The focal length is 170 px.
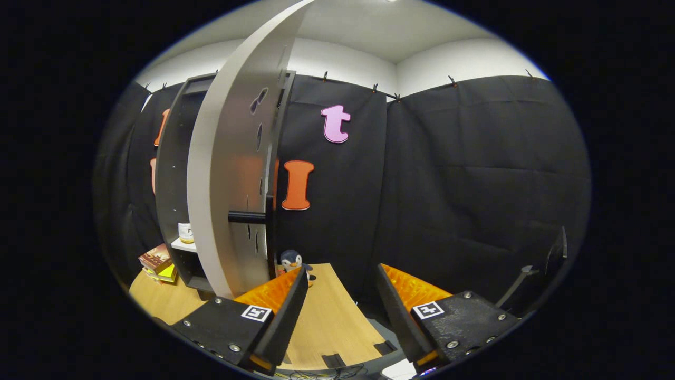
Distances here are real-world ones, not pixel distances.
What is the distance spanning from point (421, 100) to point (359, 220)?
1006 mm

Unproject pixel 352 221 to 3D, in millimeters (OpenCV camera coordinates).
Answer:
(66, 181, 1079)

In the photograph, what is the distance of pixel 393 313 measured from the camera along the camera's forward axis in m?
0.085

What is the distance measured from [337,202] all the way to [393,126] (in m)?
0.706

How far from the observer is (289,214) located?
3.151 ft

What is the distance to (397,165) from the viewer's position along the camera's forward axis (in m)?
1.085

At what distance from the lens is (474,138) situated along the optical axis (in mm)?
619

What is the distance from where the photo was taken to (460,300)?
0.202 feet

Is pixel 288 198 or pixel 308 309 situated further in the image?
pixel 288 198

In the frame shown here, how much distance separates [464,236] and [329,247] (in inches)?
31.36

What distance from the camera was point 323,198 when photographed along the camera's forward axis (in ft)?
3.305

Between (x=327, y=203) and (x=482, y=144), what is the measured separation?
3.076 ft

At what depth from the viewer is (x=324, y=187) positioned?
1.002 metres

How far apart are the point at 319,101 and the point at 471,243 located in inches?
49.04

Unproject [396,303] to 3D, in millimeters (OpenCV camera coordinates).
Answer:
(34, 76, 84)

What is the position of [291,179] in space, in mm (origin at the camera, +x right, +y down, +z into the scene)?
(-284, -111, 937)

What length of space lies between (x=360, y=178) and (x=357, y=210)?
0.757 feet

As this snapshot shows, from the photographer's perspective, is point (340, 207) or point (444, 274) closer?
point (444, 274)

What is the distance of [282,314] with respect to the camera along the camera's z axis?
0.072 metres

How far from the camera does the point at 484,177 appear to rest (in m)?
0.596

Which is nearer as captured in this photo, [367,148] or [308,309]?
[308,309]
